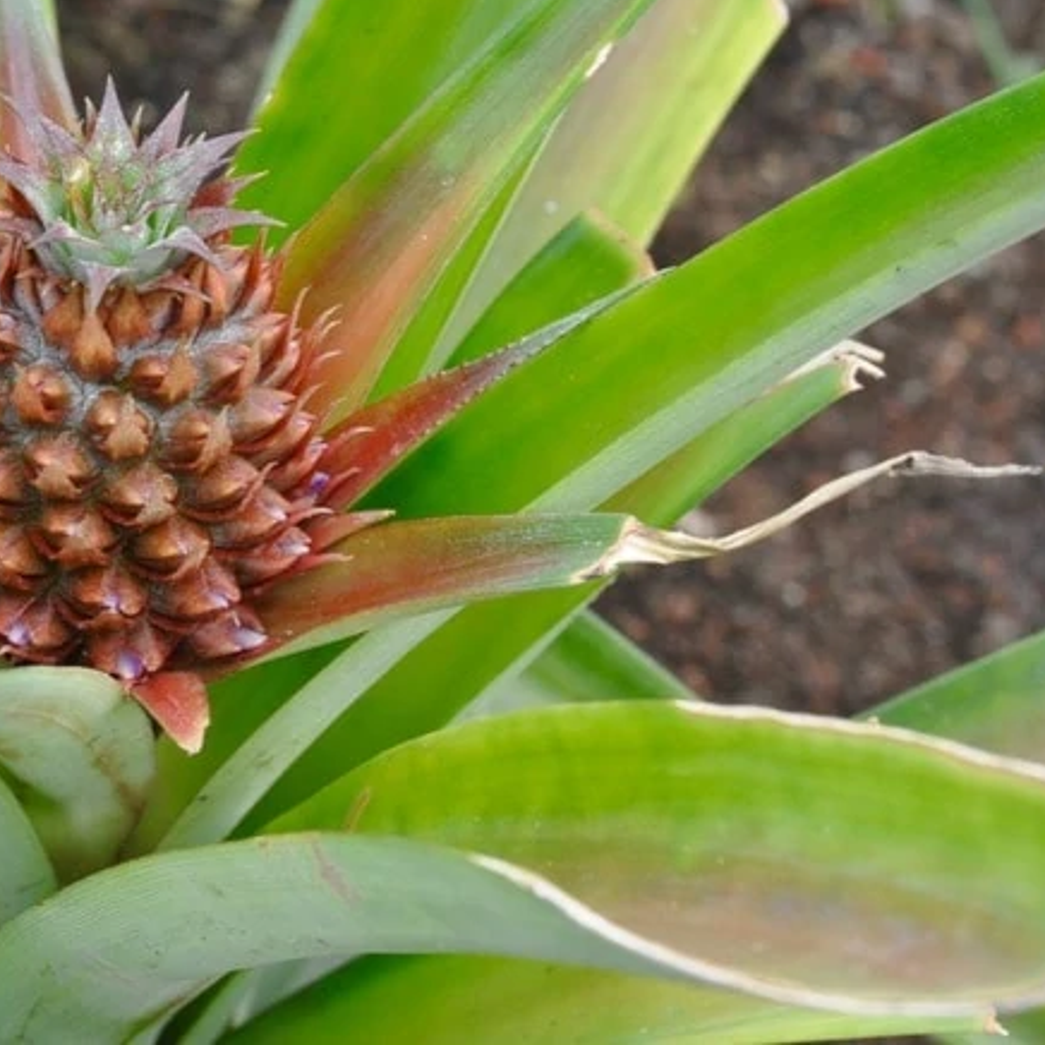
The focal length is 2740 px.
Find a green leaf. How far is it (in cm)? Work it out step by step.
Position in the image: (482, 631)
Edge pixels: (152, 825), (864, 365)
Size in the image = sqrt((864 - 152)^2 + (825 - 365)^2) = 848 px
Real size ≈ 17.6 cm
Distance from the camera = focal length * real size / size in the image = 2740 * 17.6 / 848 = 56.9 cm
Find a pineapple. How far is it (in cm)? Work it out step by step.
Position in the image: (101, 406)
Edge pixels: (101, 669), (106, 89)
Size in the image = sqrt((106 - 101)^2 + (669 - 89)^2) = 580 px
Real size ≈ 10.5 cm
Distance from the camera = focal length * real size / size in the image = 2740 * 10.5 / 580 = 49.6 cm
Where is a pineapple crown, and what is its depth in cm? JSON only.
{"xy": [123, 192], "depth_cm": 48.5}
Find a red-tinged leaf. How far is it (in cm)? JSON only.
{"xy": [10, 3], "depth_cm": 52.3}
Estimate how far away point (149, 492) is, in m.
0.49
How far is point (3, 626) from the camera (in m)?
0.50
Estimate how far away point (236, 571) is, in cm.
51.6
